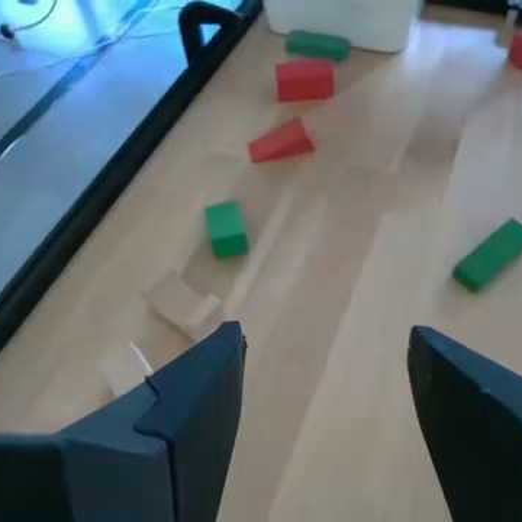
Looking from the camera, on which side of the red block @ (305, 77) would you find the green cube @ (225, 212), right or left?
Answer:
left
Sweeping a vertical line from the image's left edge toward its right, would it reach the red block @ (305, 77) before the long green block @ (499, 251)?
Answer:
yes
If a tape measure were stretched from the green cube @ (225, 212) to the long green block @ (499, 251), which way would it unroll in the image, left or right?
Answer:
right
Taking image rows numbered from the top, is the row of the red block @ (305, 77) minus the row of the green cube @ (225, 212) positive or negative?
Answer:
negative
